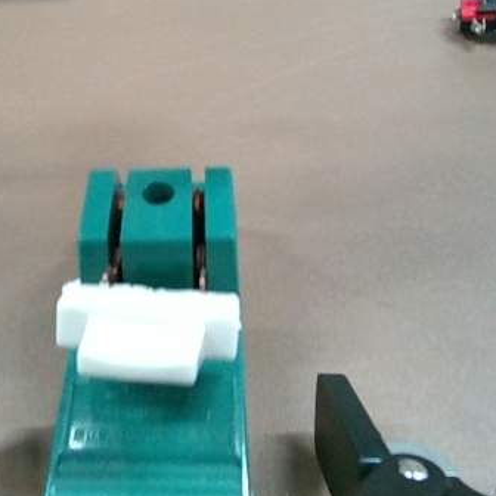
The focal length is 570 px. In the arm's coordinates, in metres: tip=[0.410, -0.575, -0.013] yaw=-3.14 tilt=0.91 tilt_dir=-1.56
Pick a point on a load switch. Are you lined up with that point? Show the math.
Load switch: at (152, 465)
Going straight down, the gripper lands at: (148, 405)
Error right in the picture ≈ 0.005 m
Error up in the picture ≈ -0.029 m
Picture right, in the arm's axes = (cos(yaw), sin(yaw)) = (cos(-3.14), sin(-3.14)) = (-1.000, -0.002)
Picture up, in the arm's axes = (-sin(yaw), cos(yaw)) = (0.002, -1.000)
Move = error right · picture right + error up · picture up = 0.005 · (-1.000, -0.002) + (-0.029) · (0.002, -1.000) = (-0.005, 0.029) m
Goal = tip + move = (0.410, -0.575) + (-0.005, 0.029) = (0.405, -0.546) m
Distance to move = √((-0.005)² + 0.029²) = 0.029 m
Lined up (within 0.02 m)? 0.029 ≥ 0.02, so no
